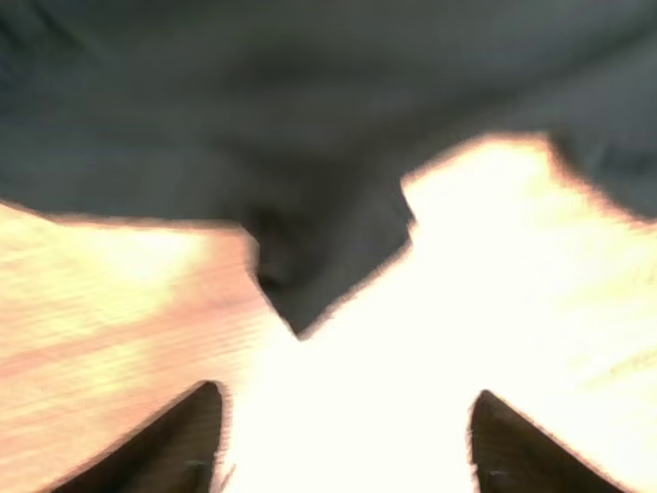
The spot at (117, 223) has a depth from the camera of 8 inches.
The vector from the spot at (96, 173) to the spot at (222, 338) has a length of 4 inches.
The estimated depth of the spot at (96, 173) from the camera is 8 inches.
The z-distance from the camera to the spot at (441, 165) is 8 inches.
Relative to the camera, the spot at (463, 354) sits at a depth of 9 inches.
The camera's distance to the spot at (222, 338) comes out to 9 inches.
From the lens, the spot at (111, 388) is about 9 inches away.
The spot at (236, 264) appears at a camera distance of 8 inches.
